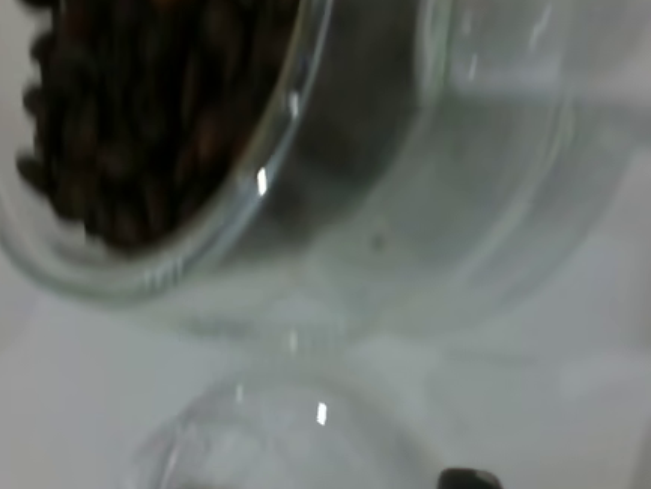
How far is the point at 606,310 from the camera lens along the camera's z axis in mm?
173

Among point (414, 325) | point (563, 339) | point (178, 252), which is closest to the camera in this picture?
point (178, 252)

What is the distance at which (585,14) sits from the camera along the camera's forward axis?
17.7 cm

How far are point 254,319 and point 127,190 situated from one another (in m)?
0.086

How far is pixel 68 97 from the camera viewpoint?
0.157 meters

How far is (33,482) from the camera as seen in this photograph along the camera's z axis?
0.919 feet

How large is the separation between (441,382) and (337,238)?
41mm

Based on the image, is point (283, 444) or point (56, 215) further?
point (283, 444)

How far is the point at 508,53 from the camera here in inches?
7.26

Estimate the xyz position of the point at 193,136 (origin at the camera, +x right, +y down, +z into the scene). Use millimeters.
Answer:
(-20, -17, 142)

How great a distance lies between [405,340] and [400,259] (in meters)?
0.018

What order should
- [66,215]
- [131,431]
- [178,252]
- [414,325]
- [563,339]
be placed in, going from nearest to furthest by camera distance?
1. [178,252]
2. [66,215]
3. [563,339]
4. [414,325]
5. [131,431]

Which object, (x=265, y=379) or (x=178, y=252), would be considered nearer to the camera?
(x=178, y=252)

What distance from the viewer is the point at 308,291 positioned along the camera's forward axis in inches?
8.53

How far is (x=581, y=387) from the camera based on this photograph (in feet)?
0.575

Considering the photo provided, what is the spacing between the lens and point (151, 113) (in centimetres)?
14.7

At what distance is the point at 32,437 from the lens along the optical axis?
0.927ft

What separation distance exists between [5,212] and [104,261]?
0.101 feet

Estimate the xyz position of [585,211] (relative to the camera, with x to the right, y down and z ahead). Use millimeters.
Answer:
(49, -6, 177)

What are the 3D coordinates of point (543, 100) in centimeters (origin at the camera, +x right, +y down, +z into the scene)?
(4.2, -2.8, 18.0)

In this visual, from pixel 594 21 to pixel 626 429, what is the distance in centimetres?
7.6

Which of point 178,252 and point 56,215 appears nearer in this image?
point 178,252
